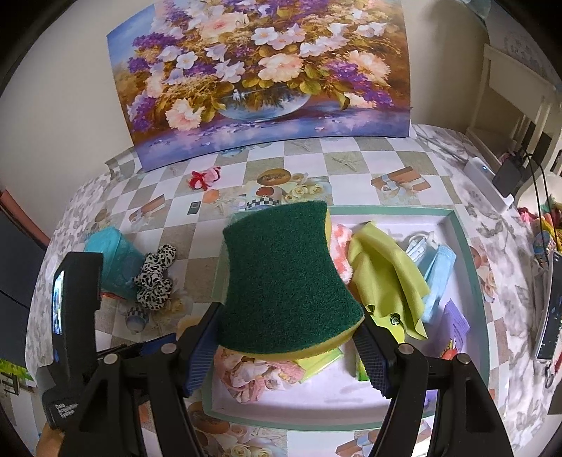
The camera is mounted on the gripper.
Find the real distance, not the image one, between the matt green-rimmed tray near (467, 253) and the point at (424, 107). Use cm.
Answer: 39.0
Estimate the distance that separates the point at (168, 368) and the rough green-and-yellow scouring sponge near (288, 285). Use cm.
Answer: 6.8
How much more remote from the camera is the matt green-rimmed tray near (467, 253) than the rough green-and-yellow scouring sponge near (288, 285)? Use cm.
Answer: 8.5
